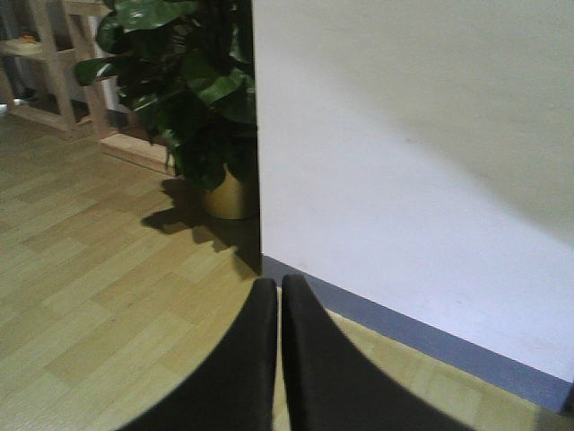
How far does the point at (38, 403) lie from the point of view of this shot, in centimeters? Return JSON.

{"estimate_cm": 112.0}

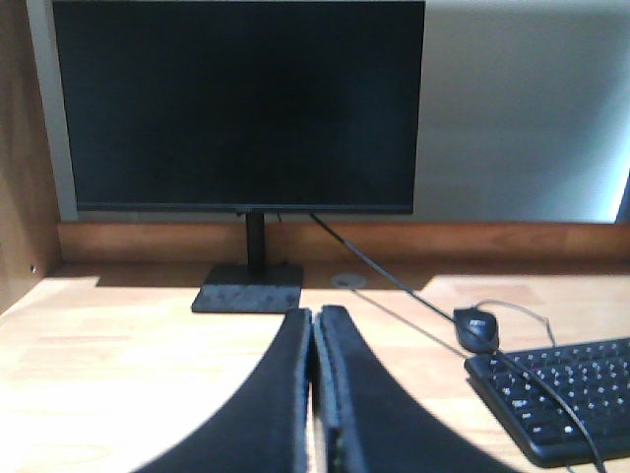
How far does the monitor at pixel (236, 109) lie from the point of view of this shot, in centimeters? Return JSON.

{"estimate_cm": 72.6}

